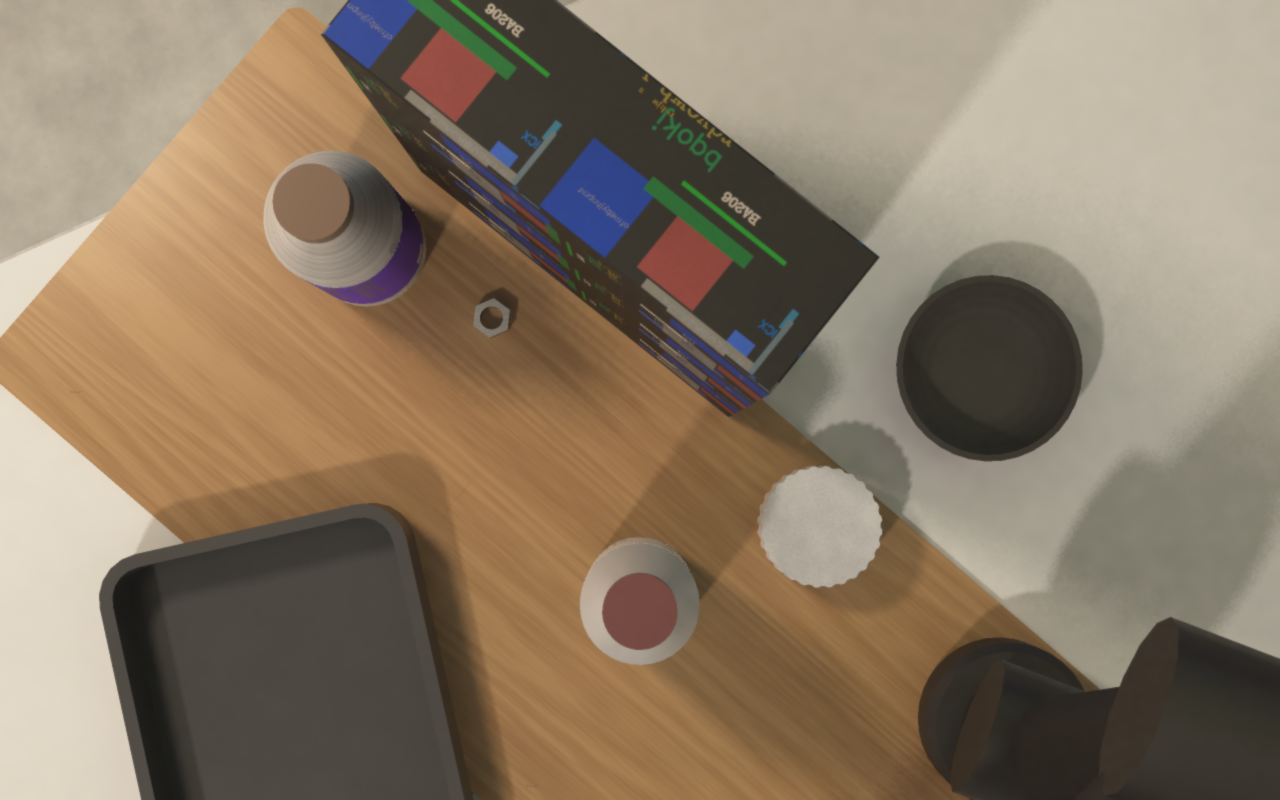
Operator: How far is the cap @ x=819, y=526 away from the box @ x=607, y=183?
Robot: 316 mm.
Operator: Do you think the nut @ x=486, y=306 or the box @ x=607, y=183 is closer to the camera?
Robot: The box.
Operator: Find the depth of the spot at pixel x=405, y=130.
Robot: 780 mm.
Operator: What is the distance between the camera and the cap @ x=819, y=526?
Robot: 930 mm.
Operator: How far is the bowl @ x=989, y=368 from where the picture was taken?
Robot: 960 mm.
